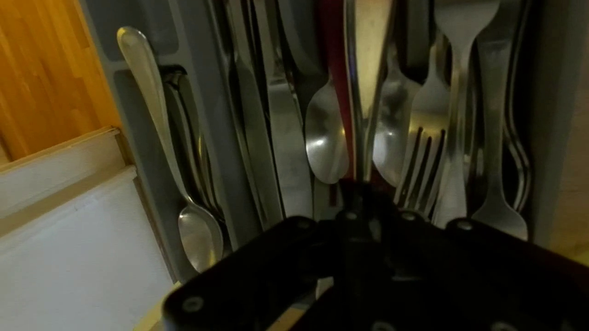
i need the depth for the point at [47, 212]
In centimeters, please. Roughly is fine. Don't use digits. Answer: One hundred thirty-three centimetres
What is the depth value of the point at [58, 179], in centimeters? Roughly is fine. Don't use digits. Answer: One hundred forty centimetres
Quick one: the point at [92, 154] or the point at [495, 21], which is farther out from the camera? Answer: The point at [92, 154]
